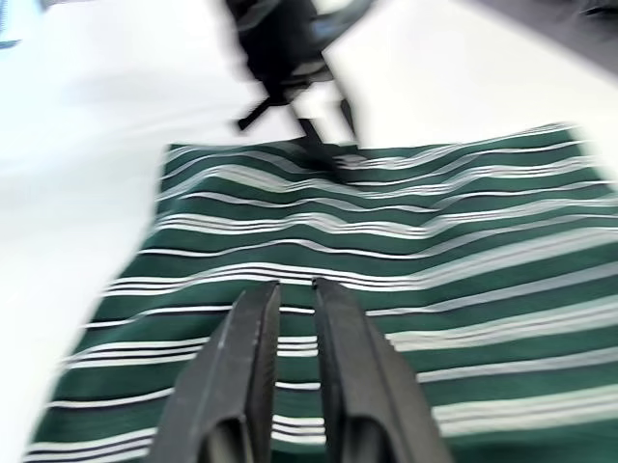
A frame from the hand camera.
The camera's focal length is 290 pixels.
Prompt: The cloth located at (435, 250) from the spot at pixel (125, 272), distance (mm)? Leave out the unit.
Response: 213

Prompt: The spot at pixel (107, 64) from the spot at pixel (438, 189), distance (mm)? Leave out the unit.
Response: 455

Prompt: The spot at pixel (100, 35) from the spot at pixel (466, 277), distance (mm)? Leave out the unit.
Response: 611

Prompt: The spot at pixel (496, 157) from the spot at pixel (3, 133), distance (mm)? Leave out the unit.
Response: 501

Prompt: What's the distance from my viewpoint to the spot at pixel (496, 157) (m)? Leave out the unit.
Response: 0.258

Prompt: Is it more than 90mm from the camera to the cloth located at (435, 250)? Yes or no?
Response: yes

